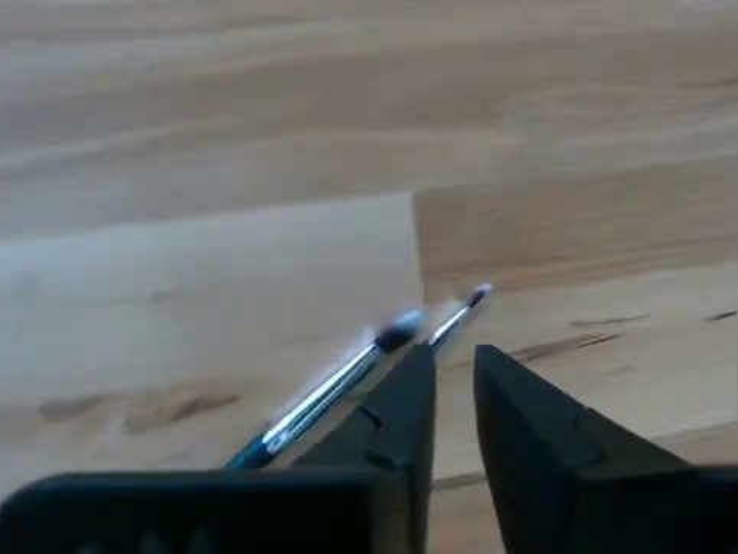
Ignoring left-right and up-down, how far ahead of the fingers along the tool axis is the thin brush at pixel (x=286, y=430)? No need to be exact.
0.02 m.
Is the thin brush at pixel (x=286, y=430) on the gripper's right or left side?
Left.
wrist camera vertical offset from the gripper axis to the thin brush at pixel (x=286, y=430)
No need to be exact.
Down 0.03 m.
